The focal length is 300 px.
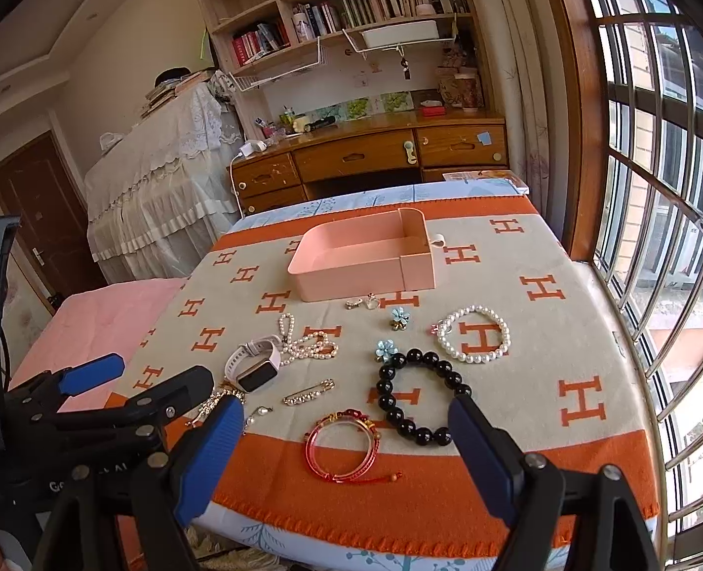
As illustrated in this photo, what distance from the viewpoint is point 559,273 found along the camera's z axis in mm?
314

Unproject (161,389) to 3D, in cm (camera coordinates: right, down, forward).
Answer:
(-8.5, 4.4, 11.0)

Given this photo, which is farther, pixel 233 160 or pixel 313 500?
pixel 233 160

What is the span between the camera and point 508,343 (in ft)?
0.835

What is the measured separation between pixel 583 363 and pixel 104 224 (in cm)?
243.9

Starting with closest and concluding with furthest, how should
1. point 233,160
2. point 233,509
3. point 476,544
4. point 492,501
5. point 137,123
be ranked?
point 492,501 → point 476,544 → point 233,509 → point 233,160 → point 137,123

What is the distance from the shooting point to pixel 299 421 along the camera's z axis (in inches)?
9.97

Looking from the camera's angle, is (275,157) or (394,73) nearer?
(275,157)

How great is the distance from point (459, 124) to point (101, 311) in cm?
156.1

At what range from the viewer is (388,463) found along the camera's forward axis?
20.2cm

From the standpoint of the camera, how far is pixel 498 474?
6.4 cm

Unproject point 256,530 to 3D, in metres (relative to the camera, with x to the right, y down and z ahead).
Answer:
(-0.076, 0.192, 0.172)

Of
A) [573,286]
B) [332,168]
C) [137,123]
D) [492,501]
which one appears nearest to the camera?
[492,501]

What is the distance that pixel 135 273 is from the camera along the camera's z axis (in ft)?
5.436

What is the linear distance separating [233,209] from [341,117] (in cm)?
77.2

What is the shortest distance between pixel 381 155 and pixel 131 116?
1.699 meters

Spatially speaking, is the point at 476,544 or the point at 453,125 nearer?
the point at 476,544

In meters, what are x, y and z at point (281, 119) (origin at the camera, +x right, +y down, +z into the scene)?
(-0.386, -0.943, 1.485)

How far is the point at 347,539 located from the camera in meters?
0.156

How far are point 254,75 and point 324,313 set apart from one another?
1.585 metres

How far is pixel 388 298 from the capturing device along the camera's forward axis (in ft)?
1.170

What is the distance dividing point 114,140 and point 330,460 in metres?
2.346

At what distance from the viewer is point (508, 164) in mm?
957
